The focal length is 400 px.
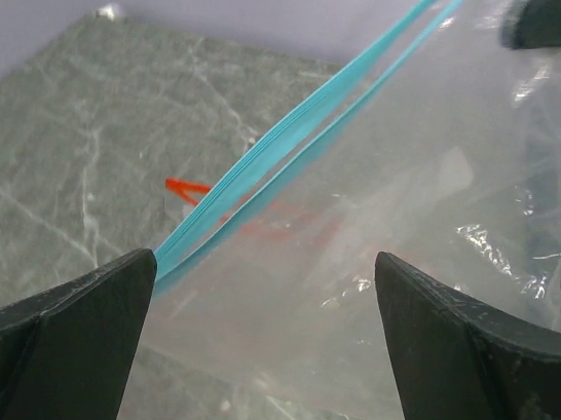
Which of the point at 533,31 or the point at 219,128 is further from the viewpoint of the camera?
the point at 219,128

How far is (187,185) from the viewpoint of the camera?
0.442 m

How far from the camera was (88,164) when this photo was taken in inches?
18.38

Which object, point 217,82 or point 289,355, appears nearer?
point 289,355

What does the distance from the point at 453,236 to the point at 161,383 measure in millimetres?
286

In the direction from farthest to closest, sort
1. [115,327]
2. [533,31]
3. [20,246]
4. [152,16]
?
[152,16], [20,246], [533,31], [115,327]

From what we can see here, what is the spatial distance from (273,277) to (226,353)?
0.261ft

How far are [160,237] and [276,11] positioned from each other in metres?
0.410

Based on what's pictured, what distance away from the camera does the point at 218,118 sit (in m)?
0.519

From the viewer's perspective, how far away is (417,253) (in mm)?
377

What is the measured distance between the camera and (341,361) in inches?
13.00

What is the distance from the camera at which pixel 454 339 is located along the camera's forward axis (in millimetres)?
84

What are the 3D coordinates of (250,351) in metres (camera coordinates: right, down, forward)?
(-0.025, 0.119, 0.335)

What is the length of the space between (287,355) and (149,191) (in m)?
0.234

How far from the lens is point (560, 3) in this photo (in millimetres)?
132

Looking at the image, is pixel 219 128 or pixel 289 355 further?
pixel 219 128

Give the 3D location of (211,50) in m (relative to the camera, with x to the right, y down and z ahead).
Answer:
(-0.106, -0.243, 0.615)

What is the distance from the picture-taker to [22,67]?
0.586 metres

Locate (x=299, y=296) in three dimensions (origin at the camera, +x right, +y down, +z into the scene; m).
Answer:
(0.017, 0.078, 0.365)

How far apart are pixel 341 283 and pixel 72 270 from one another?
0.256m

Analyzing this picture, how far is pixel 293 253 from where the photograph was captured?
1.275ft

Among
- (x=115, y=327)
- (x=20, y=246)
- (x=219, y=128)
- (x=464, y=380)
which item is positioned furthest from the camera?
(x=219, y=128)

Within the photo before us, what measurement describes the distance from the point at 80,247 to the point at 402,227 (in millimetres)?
320
